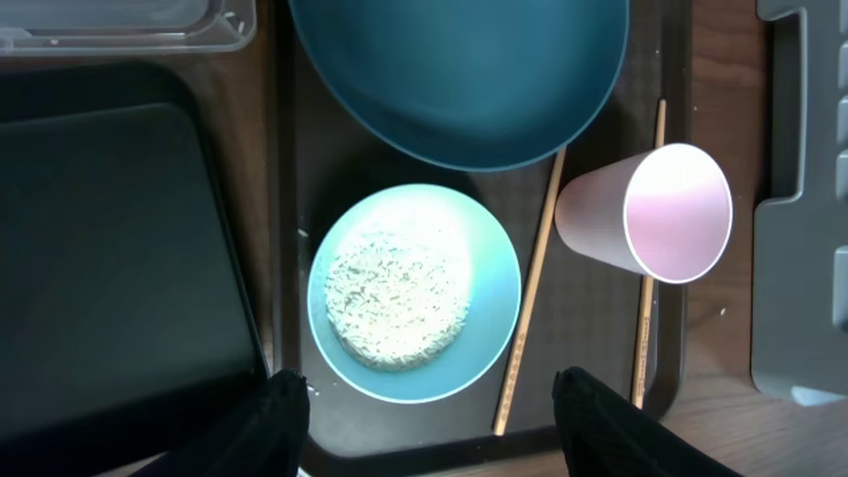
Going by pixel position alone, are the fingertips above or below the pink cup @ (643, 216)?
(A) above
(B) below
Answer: (B) below
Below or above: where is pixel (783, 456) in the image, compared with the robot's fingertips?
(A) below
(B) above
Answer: (A) below
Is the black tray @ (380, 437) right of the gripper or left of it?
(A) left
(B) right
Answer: (A) left
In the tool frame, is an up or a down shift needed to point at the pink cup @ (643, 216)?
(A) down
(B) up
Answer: (A) down
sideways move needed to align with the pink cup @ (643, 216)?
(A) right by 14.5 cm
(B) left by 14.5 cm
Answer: (A) right by 14.5 cm
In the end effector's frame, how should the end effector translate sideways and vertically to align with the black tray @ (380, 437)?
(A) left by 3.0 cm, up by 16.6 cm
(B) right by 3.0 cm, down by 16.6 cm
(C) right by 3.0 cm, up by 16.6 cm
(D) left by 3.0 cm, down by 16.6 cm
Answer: (D) left by 3.0 cm, down by 16.6 cm
